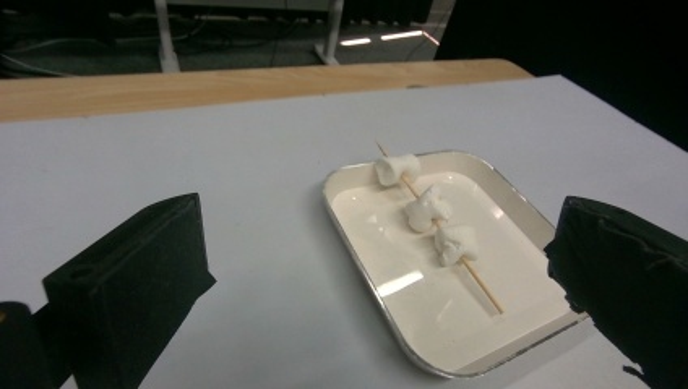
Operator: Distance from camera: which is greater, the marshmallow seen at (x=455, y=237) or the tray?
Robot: the marshmallow
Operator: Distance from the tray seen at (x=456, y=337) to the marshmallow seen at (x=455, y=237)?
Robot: 6.1 cm
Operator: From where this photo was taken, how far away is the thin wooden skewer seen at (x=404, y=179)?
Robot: 27.2 cm
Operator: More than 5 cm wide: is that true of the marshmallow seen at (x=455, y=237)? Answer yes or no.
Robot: no
